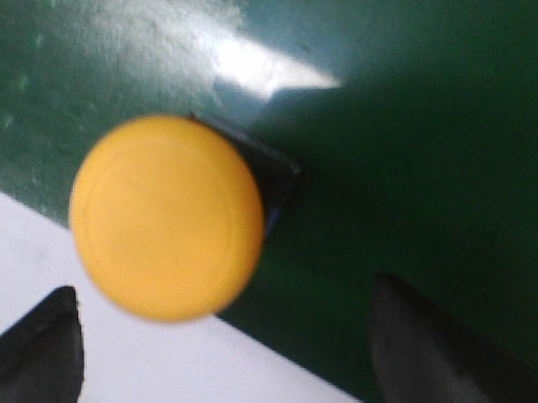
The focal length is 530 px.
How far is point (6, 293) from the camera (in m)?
0.275
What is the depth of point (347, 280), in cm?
16.8
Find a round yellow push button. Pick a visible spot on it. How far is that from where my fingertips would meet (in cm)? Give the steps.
Where the fingertips would meet: pixel (234, 322), depth ≈ 11.7 cm
Round yellow push button: pixel (167, 217), depth ≈ 11.1 cm
Forward = object depth - fingertip depth = 11.1 - 11.7 = -0.6 cm
Right of the fingertips ≈ -1.4 cm
Down from the fingertips ≈ -2.4 cm
Straight-line distance = √(forward² + right² + down²) = √((-0.6)² + (-1.4)² + (-2.4)²) = 2.8 cm
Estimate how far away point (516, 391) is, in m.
0.070
